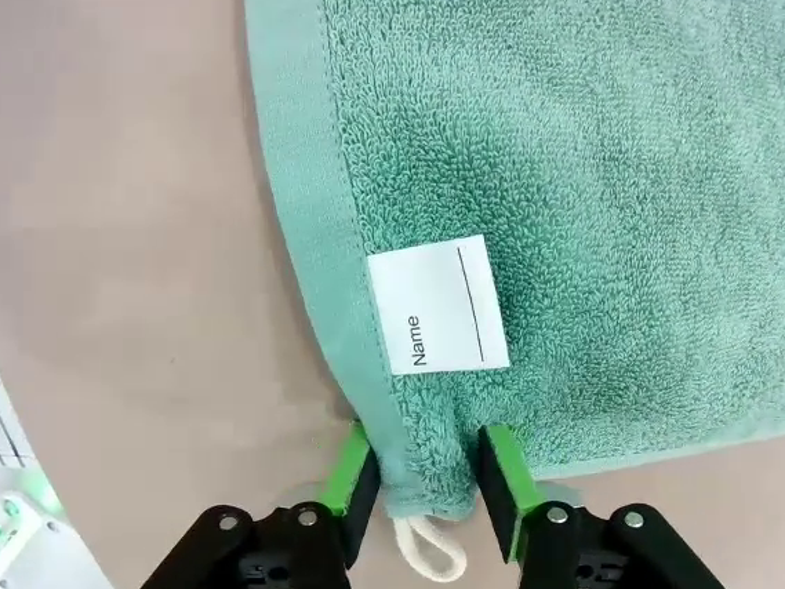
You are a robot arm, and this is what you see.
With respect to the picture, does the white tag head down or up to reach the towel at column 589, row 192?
up
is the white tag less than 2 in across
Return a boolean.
true
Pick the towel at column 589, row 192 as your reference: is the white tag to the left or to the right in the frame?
left
